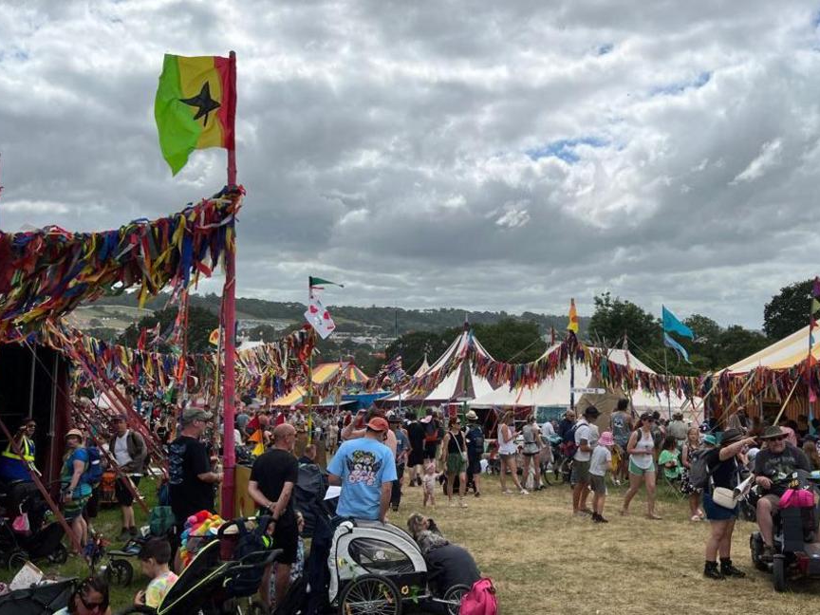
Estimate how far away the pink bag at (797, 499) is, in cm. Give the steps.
Opposite edges: (778, 502), (816, 501)
Real size ≈ 32.2 cm
Size in the image = √((816 − 778)² + (502 − 501)²) = 38 px
Focal length ≈ 800 px
Distance from the camera = focal length × real size ÷ size in the image = 800 × 32.2 ÷ 38 = 677.9 cm
